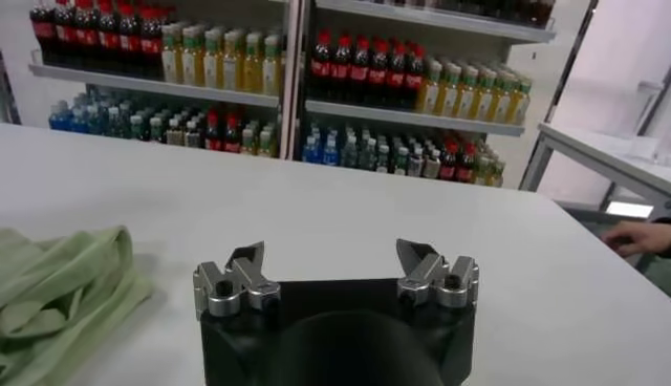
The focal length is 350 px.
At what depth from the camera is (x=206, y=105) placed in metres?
1.540

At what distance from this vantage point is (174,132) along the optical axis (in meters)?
1.333

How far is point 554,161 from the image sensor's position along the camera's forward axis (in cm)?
211.1

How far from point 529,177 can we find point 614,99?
3.941 ft

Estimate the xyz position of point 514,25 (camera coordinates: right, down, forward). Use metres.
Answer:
(0.624, -0.612, 1.232)

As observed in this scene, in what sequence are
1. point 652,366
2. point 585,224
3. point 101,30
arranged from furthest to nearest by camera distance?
1. point 585,224
2. point 101,30
3. point 652,366

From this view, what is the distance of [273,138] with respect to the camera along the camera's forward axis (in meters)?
1.390

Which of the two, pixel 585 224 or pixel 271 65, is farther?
pixel 585 224

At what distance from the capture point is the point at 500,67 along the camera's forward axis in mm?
1450

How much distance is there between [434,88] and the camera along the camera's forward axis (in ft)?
4.282

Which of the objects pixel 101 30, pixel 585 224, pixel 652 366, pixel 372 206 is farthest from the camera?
pixel 585 224

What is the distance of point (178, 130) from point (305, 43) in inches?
23.55

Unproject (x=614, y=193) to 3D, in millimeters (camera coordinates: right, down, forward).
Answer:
(1703, -23, 2130)

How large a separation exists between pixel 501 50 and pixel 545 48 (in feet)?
0.954

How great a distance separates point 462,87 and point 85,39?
4.481 feet

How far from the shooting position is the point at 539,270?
39.4cm

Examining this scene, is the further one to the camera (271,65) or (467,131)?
(467,131)

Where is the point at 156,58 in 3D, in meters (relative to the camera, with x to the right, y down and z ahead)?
(-0.664, -0.504, 1.252)

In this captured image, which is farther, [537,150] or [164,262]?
[537,150]

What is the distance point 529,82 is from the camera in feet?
4.306

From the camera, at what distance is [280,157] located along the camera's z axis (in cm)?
130.6

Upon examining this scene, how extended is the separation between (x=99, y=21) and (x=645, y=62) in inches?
101.29

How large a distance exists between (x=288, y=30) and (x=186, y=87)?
439mm
